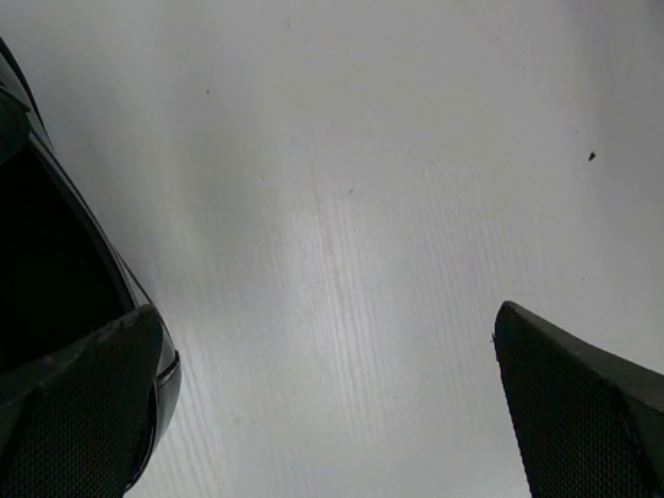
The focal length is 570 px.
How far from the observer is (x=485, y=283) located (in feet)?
1.156

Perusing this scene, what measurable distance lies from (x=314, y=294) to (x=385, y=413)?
8.5 cm

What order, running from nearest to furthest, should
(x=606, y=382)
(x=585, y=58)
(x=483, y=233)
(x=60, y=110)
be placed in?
(x=606, y=382), (x=60, y=110), (x=483, y=233), (x=585, y=58)

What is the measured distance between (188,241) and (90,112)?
0.247 feet

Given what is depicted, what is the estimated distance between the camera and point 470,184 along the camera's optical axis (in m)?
0.345

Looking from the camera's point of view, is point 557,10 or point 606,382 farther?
point 557,10

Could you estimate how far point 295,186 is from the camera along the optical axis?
0.991 ft

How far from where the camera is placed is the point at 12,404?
8.3cm

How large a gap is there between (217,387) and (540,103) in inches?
10.36

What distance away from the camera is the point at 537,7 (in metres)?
0.357

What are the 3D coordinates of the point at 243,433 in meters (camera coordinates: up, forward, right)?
(-0.098, 0.298, -0.047)

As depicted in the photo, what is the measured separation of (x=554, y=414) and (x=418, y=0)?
0.911 feet

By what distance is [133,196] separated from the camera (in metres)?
0.271

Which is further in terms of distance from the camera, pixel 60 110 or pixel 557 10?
pixel 557 10

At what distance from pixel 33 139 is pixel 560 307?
12.76 inches

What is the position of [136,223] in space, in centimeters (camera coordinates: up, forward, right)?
(1.2, 27.2, -9.4)

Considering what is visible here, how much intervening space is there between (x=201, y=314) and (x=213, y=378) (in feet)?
0.111

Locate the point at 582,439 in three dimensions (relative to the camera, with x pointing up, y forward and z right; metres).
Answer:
(-0.033, 0.097, 0.043)

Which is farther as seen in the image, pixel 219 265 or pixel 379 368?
pixel 379 368

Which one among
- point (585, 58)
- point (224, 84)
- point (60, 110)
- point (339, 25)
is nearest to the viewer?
point (60, 110)

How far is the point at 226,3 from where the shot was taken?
28.3cm

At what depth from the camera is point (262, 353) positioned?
0.300 metres

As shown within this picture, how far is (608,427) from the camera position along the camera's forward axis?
0.088 m
